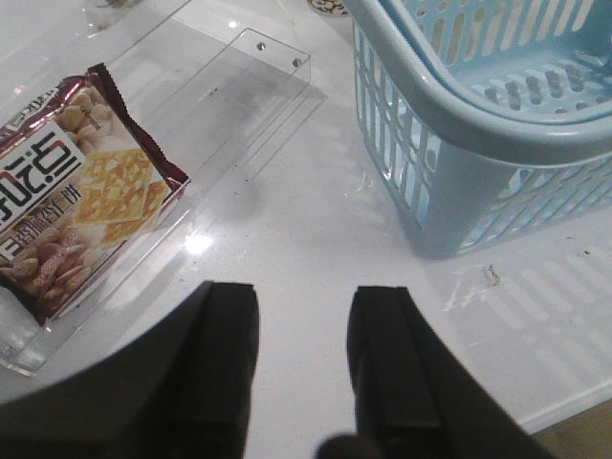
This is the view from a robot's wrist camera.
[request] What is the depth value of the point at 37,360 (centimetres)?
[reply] 33 cm
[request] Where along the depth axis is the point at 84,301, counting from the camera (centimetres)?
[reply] 36 cm
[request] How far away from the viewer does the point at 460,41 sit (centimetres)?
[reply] 42 cm
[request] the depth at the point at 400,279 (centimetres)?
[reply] 36 cm
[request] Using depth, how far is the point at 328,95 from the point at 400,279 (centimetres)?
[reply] 20 cm
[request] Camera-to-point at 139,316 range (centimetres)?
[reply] 35 cm
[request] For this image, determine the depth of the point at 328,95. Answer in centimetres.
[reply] 46 cm
